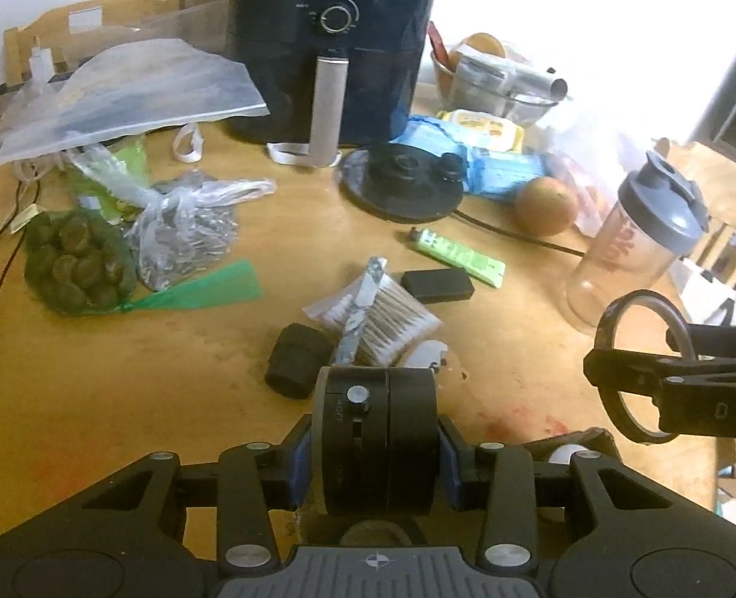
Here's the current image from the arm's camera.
closest to lens, the point at (299, 477) or the point at (137, 383): point at (299, 477)
the point at (107, 365) depth from viewpoint (metres): 0.203
camera distance the point at (131, 130) minus the point at (513, 474) (metres): 0.116
